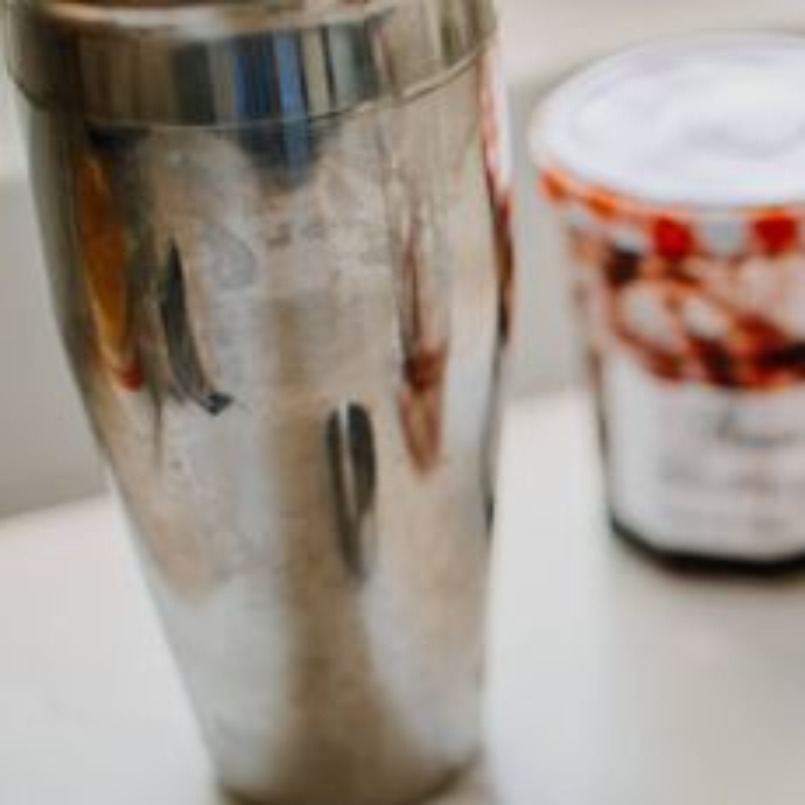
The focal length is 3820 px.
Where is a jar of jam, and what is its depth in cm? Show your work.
Position in the image: (743, 281)
Edge pixels: (743, 36), (743, 561)
Span in pixels = 561 - 36 = 525 px
Actual span ≈ 10.3 cm
Distance = focal length × actual span / span in pixels = 3820 × 10.3 / 525 = 74.9 cm
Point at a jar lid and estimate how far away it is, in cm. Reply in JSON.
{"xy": [740, 138], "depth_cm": 75.3}
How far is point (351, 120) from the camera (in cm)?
61.8
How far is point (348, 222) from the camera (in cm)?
62.7
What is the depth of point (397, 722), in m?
0.70
